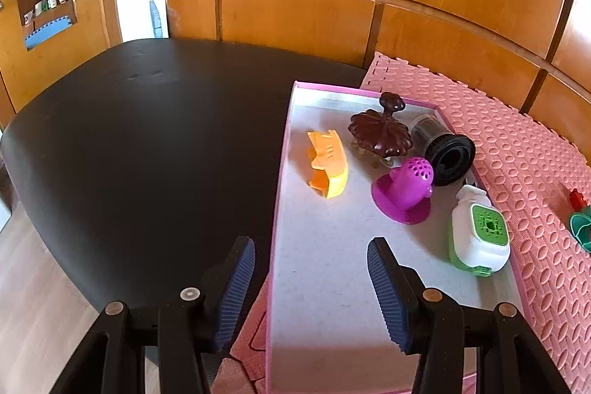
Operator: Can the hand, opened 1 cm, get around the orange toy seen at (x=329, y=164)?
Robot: No.
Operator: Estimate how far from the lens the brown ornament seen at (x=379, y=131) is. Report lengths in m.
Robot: ~0.238 m.
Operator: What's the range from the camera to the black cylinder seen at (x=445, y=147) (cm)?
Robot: ~21.9 cm.
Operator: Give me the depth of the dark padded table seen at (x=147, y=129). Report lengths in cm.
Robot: ~31.6 cm.
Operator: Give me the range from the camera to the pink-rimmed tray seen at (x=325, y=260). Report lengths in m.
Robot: ~0.180 m.
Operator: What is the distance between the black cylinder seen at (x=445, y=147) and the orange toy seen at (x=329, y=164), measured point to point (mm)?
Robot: ~108 mm.
